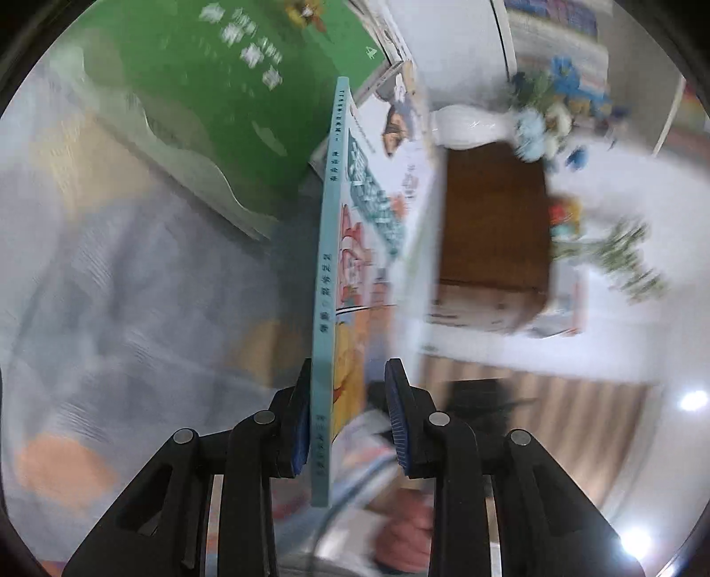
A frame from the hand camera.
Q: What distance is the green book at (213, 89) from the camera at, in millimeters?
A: I'd estimate 85 mm.
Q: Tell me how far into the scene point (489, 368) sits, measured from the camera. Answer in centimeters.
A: Roughly 149.5 cm from the viewpoint.
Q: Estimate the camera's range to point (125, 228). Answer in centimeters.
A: The depth is 7.5 cm.
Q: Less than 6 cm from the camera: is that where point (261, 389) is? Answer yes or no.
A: No.
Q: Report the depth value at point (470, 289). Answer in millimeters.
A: I'd say 507 mm.
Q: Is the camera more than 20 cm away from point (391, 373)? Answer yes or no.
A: No.
